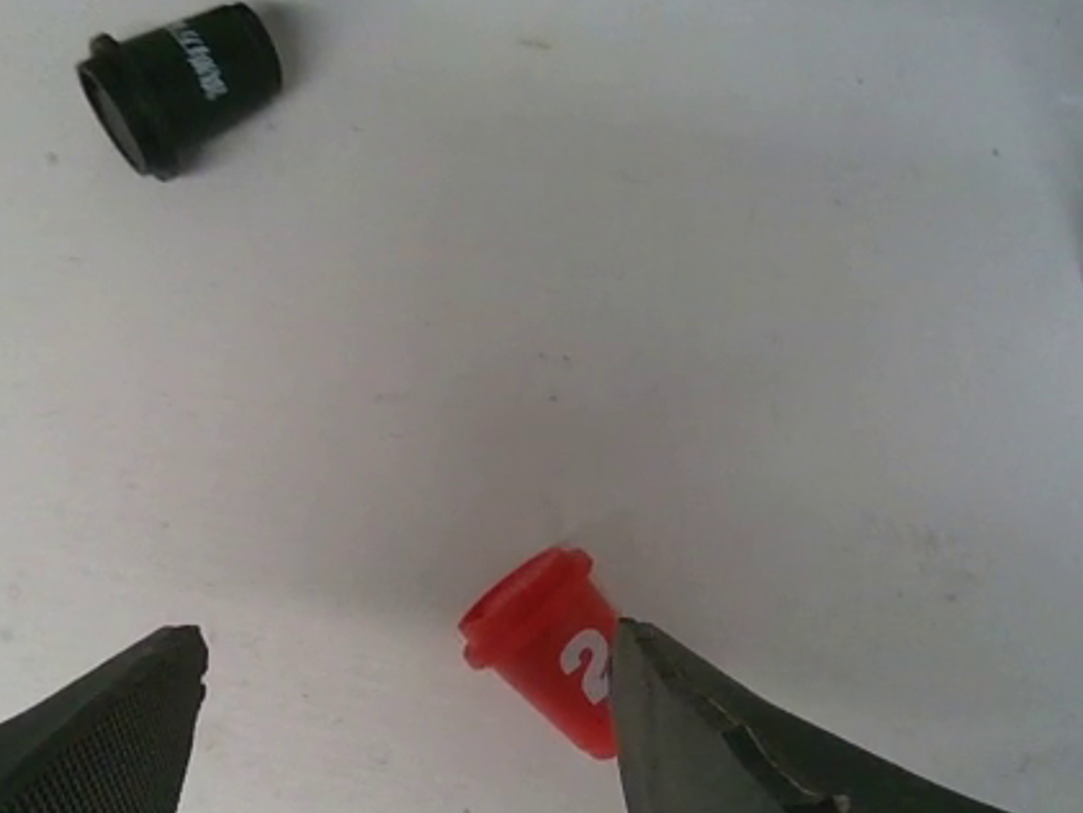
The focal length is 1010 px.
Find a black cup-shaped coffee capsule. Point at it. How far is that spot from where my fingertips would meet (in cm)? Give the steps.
Where the fingertips would meet: at (367, 656), depth ≈ 14.9 cm
Black cup-shaped coffee capsule: at (168, 88), depth ≈ 23.7 cm
Forward = object depth - fingertip depth = 23.7 - 14.9 = 8.8 cm
Right of the fingertips ≈ -5.0 cm
Down from the fingertips ≈ -12.3 cm
Total distance = √(forward² + right² + down²) = √(8.8² + (-5.0)² + (-12.3)²) = 15.9 cm
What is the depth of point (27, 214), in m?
0.264
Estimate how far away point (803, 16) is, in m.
0.267
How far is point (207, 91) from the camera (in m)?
0.242
